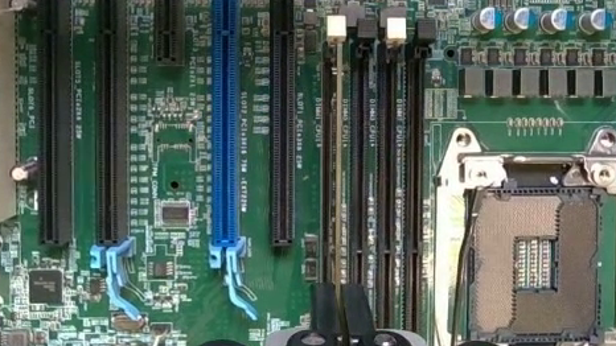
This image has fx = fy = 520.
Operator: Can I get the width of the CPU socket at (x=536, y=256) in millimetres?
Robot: 49
